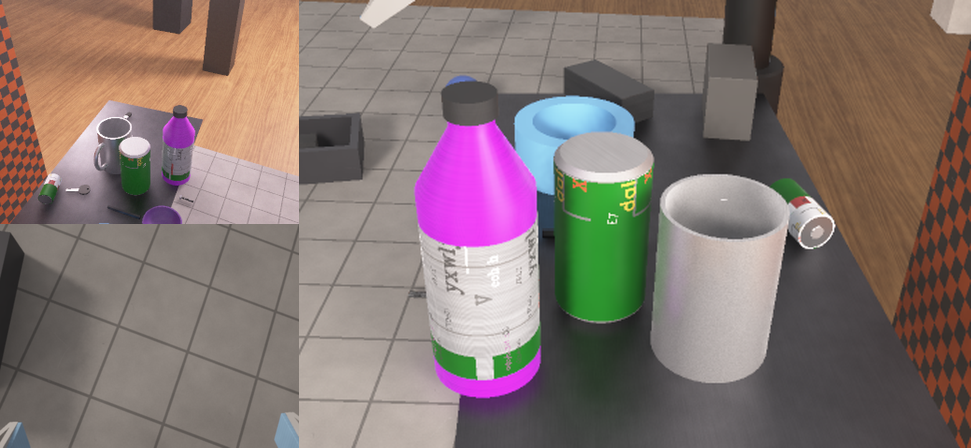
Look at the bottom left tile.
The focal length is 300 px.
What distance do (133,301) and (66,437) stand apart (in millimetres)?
115

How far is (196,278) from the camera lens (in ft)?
0.823

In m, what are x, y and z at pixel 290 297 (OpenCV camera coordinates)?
(0.119, -0.033, 0.255)

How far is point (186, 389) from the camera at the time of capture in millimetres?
232

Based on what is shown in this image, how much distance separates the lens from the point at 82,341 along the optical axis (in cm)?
23.2

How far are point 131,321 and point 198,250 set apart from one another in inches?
3.34

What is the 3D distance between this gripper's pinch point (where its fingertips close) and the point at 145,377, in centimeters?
10.9

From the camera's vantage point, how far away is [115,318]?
23.8 cm

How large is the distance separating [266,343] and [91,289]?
148 millimetres

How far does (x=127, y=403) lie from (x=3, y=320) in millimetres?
109

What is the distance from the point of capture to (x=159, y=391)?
229mm

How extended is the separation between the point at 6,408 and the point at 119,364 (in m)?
0.088

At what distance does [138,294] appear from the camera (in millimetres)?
244

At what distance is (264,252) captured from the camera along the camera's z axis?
10.29 inches

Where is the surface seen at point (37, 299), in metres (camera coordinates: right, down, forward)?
(-0.089, -0.029, 0.236)

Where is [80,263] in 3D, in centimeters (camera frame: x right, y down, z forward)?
(-5.7, -6.0, 24.5)

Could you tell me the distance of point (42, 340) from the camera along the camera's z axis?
230mm

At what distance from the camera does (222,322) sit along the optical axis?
245mm

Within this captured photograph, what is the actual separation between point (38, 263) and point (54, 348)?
0.071m

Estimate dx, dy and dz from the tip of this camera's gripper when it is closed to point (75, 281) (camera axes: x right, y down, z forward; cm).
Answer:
(-6.1, -8.2, 11.9)
